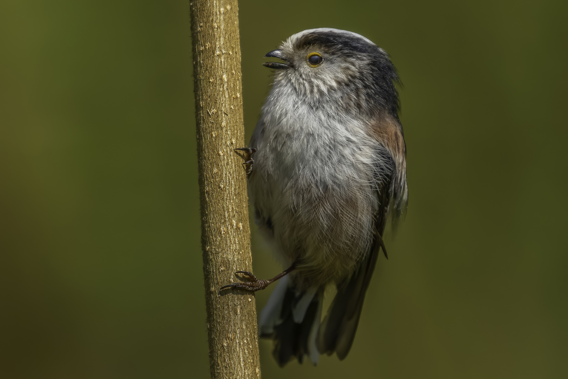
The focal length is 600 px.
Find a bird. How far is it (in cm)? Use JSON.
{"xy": [323, 185], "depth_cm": 15.7}
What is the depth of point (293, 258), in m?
0.180
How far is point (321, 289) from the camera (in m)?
0.196
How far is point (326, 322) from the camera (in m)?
0.192
